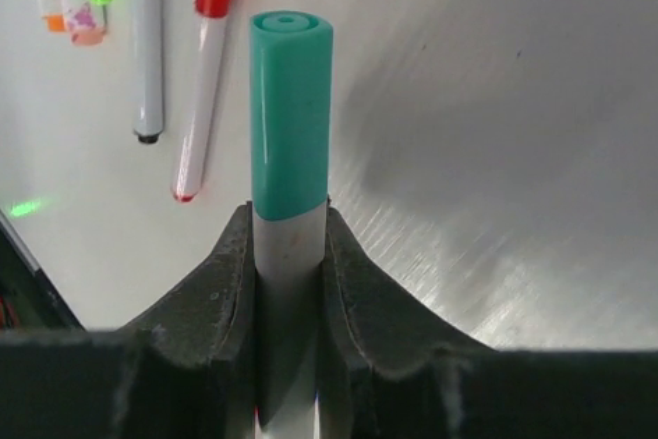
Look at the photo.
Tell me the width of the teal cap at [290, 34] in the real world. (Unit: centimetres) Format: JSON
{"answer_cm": 1.2}
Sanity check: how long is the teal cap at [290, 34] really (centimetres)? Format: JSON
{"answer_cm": 3.2}
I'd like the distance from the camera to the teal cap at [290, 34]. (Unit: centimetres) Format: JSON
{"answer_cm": 8.3}
